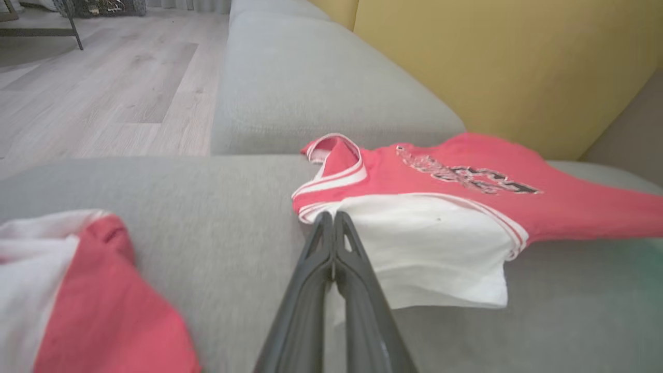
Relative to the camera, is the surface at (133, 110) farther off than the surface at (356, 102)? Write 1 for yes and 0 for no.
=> 1
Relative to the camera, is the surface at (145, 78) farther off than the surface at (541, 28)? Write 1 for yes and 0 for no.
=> 1
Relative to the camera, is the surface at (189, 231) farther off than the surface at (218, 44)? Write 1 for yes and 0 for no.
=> 0
